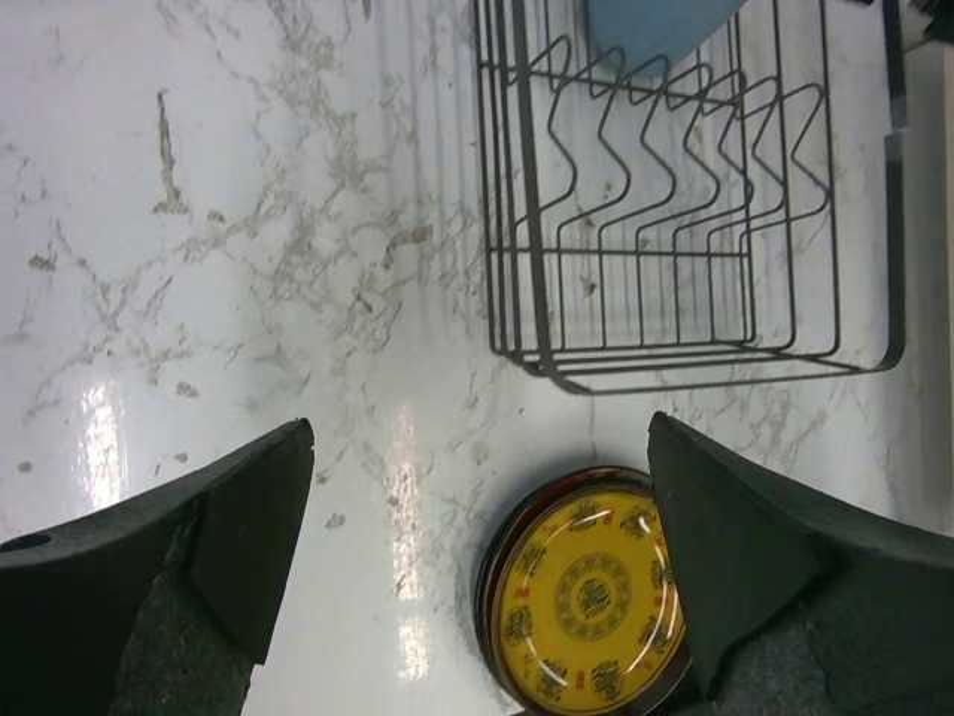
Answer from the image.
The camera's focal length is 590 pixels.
**Along the line the hand is pointing, how far ahead of the fingertips does the yellow plate located at <598, 604> lie?
a. 6.1 cm
b. 1.9 cm
c. 3.4 cm**
c

**Lateral shift needed to align the end effector with the yellow plate located at <598, 604>?
a. 7.3 cm right
b. 7.3 cm left**
a

